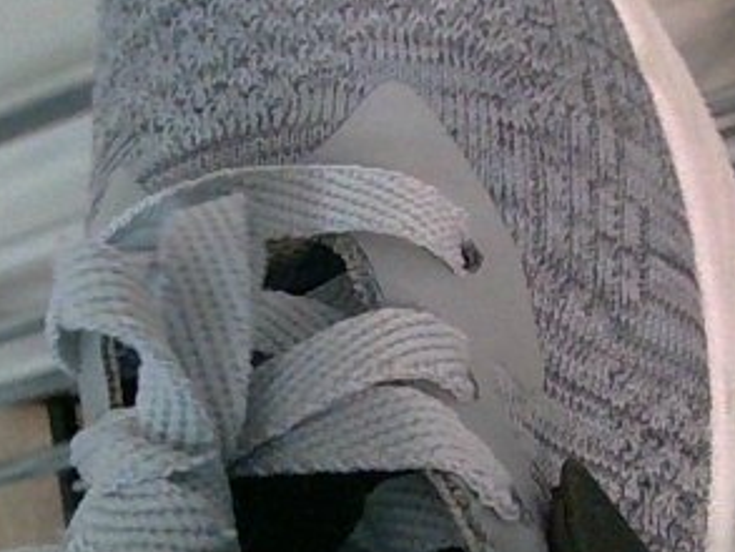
Q: What distance separates the spot at pixel (227, 432) from the camera?
A: 7.9 cm
Q: Give me the depth of the spot at pixel (721, 457).
A: 11.0 cm
Q: Depth estimate for the spot at pixel (359, 440), please.
A: 8.0 cm
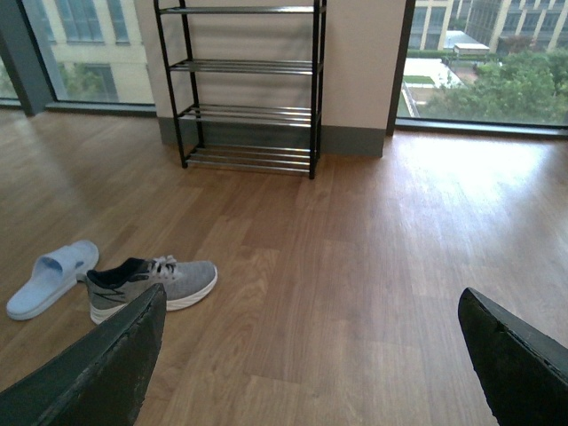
Q: What distance separates the spot at pixel (124, 144) from the camera?
A: 158.8 cm
Q: Give me the depth of the spot at pixel (32, 155).
A: 147.6 cm
Q: Depth estimate for the spot at pixel (162, 350), please.
A: 67.5 cm
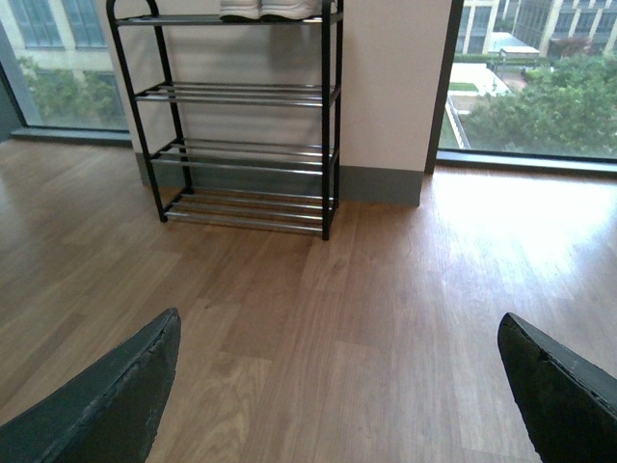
Q: What distance separates the spot at pixel (299, 310) from the camera?
A: 81.2 cm
Q: Give me the depth of the spot at pixel (475, 167).
A: 141.7 cm
Q: Depth estimate for the spot at pixel (388, 207), please.
A: 117.9 cm
